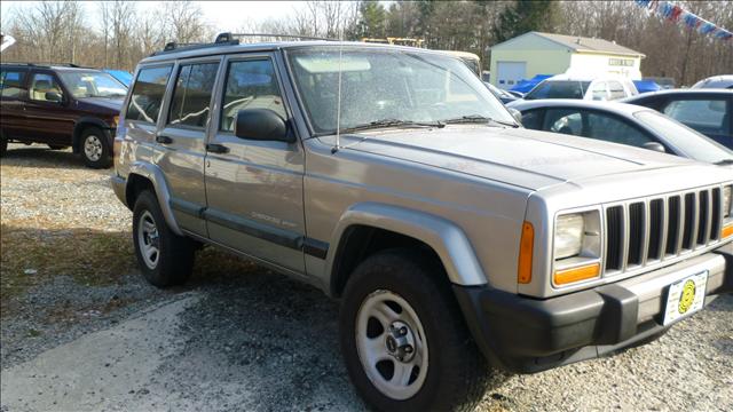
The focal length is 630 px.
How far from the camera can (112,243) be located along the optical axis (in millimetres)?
6684

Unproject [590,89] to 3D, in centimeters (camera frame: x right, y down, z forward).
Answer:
(592, -307, 1653)

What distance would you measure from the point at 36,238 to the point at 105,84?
6329 millimetres

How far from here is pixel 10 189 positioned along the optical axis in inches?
379

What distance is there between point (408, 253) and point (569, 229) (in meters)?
0.77

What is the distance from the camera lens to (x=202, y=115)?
4.42 m

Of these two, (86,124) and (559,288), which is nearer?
(559,288)

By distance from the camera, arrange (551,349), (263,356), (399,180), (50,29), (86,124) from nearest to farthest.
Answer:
(551,349) < (399,180) < (263,356) < (86,124) < (50,29)

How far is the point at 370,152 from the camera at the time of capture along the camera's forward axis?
3148 mm

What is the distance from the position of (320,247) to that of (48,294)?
311cm

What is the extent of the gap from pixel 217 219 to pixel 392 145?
159 cm

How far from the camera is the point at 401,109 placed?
3715 millimetres

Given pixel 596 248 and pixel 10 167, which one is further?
pixel 10 167

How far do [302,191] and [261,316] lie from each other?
1433 mm

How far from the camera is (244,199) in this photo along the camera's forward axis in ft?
12.9

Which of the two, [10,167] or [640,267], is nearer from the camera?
[640,267]

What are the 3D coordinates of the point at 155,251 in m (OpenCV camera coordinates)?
(-1.81, 0.39, 5.36)

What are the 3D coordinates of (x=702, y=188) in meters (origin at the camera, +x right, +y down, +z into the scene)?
(1.63, -0.09, 3.03)

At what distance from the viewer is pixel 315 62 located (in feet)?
12.3

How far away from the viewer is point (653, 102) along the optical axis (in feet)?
23.1

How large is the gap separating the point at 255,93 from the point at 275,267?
110 centimetres

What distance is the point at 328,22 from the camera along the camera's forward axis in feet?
21.1

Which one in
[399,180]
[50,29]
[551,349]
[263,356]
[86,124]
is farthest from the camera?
[50,29]
